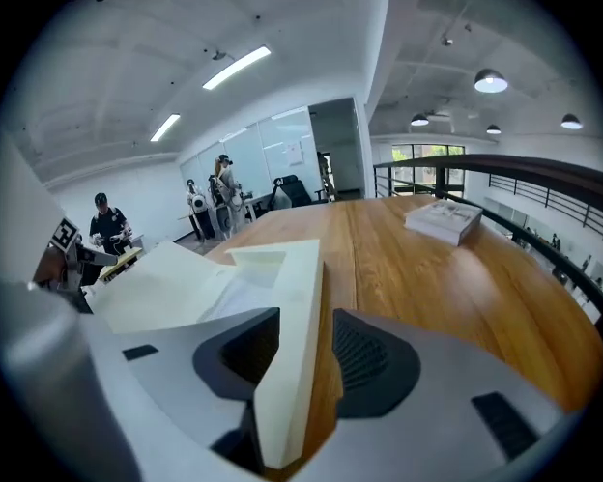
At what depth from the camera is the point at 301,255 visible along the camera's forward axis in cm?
27.5

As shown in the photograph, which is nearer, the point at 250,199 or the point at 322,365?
the point at 322,365

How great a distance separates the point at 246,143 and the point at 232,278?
353.6 centimetres

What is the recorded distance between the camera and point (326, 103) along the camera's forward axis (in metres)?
2.116

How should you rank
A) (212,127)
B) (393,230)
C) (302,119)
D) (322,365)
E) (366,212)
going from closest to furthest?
(322,365)
(393,230)
(366,212)
(302,119)
(212,127)

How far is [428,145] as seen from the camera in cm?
368.7

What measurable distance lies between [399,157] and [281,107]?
179.60 inches

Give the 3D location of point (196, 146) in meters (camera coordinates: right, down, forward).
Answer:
(-2.967, -2.638, 3.133)

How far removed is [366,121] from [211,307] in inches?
124.48

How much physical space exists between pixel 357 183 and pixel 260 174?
3.802m

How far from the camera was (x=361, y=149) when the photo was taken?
7.483 ft

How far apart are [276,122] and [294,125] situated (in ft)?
1.285

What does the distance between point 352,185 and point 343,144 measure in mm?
1608

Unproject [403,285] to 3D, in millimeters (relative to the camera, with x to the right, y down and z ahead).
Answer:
(174, 77, 213)

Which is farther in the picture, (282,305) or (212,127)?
(212,127)

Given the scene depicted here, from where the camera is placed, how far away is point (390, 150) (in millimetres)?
4142

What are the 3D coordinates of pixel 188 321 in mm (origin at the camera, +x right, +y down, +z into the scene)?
(-221, 158, 225)

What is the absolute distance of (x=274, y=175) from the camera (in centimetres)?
297.4

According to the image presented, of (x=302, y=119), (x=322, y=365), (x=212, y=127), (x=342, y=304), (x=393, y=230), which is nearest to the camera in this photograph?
(x=322, y=365)

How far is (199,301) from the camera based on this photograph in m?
0.271

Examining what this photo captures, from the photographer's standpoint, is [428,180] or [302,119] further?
[428,180]

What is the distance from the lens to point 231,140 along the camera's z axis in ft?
9.342

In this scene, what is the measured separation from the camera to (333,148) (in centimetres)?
478.5
